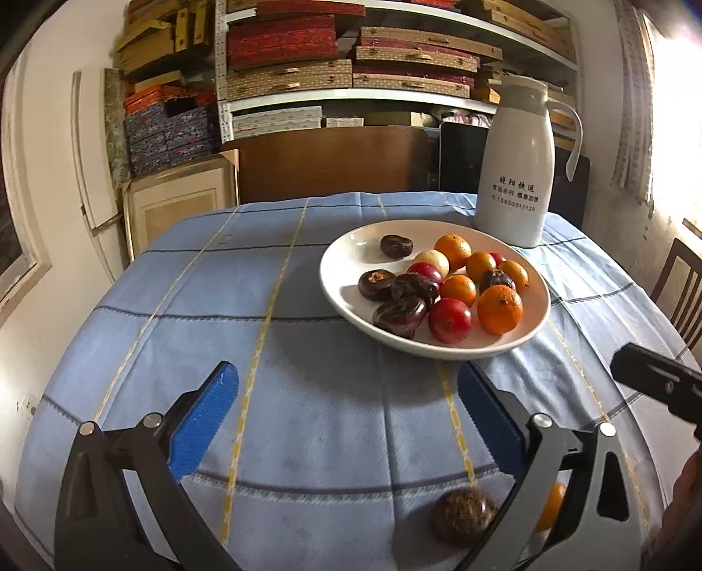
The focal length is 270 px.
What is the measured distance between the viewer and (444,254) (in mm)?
305

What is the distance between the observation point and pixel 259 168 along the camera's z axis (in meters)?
1.036

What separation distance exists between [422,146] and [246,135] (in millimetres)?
780

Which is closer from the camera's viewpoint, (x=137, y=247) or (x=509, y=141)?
(x=509, y=141)

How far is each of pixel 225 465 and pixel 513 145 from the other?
20.79 inches

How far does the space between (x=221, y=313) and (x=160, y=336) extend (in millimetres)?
78

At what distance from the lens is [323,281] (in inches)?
10.07

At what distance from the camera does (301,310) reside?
279 millimetres

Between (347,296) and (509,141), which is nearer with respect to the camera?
(347,296)

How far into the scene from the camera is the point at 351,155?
1.044 metres

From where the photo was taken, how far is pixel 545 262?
1.168ft

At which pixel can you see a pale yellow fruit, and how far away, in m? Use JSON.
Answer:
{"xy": [432, 262], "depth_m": 0.282}

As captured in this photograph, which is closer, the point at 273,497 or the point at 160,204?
the point at 273,497

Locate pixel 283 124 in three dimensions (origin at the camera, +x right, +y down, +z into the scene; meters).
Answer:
(-0.275, -0.715, 0.994)

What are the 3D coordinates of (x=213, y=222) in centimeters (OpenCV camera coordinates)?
(-27.9, -14.0, 50.6)

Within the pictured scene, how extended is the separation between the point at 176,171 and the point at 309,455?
127.8 cm

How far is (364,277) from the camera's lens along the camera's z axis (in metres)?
0.273

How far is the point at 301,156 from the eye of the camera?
1032 mm
